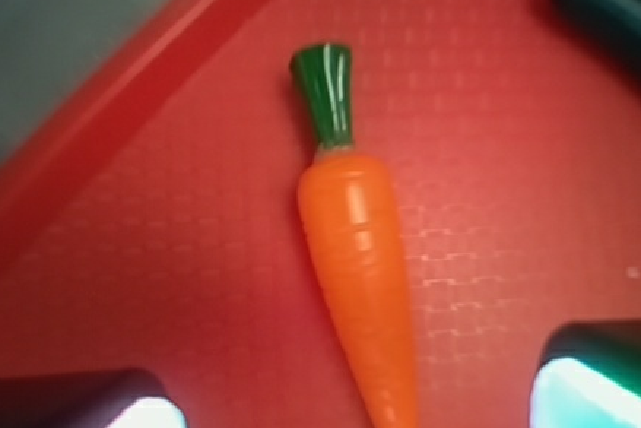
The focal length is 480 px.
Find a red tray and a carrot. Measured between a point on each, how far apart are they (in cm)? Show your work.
Red tray: pixel (97, 89), depth ≈ 13.0 cm
Carrot: pixel (362, 294), depth ≈ 13.1 cm
Difference in the image plane ≈ 9.3 cm
Depth difference = 13.1 − 13.0 = 0.1 cm
Total distance = √(difference in the image plane² + depth difference²) = √(9.3² + 0.1²) = 9.3 cm
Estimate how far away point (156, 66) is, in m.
0.14
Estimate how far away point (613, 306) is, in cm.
16.0
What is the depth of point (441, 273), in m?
0.15
